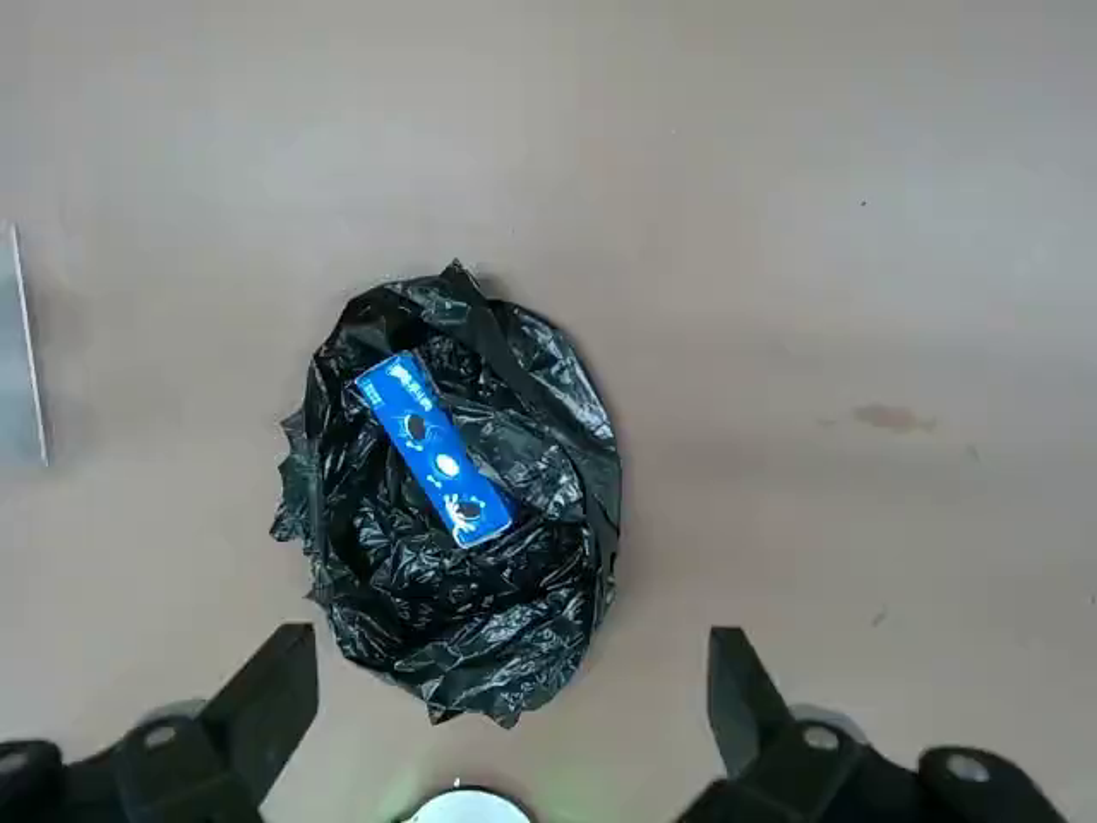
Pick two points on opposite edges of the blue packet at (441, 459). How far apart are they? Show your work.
Actual size ~ 17.7 cm
Endpoints: (381, 364), (490, 538)
Apparent size = sqrt((490 - 381)**2 + (538 - 364)**2) = 205 px
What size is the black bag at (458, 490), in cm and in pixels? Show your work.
Actual size ~ 36.4 cm
Endpoints: (350, 661), (561, 330)
Apparent size = sqrt((561 - 350)**2 + (661 - 330)**2) = 393 px
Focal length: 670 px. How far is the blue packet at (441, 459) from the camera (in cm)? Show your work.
Distance from the camera = focal length * actual size / apparent size = 670 * 17.7 / 205 = 57.8 cm
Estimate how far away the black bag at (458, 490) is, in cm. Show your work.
Distance from the camera = focal length * actual size / apparent size = 670 * 36.4 / 393 = 62.1 cm
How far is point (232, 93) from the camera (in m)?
0.563
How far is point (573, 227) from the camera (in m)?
0.578
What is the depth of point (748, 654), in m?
0.124
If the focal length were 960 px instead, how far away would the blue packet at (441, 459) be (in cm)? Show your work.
Distance from the camera = focal length * actual size / apparent size = 960 * 17.7 / 205 = 82.9 cm
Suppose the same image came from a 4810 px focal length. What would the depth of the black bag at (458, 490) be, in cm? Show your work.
Distance from the camera = focal length * actual size / apparent size = 4810 * 36.4 / 393 = 445.5 cm
